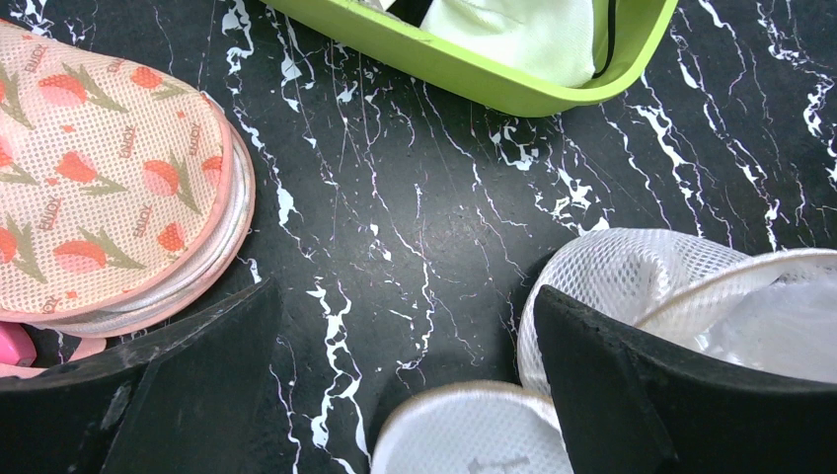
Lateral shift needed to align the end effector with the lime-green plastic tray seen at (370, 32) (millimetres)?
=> For the lime-green plastic tray seen at (370, 32): 26 millimetres left.
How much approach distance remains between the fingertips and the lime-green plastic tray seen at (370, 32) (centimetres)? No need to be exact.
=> 21 centimetres forward.
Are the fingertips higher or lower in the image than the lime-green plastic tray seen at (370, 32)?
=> In the image, the fingertips appear lower than the lime-green plastic tray seen at (370, 32).
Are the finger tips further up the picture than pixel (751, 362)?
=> Yes.
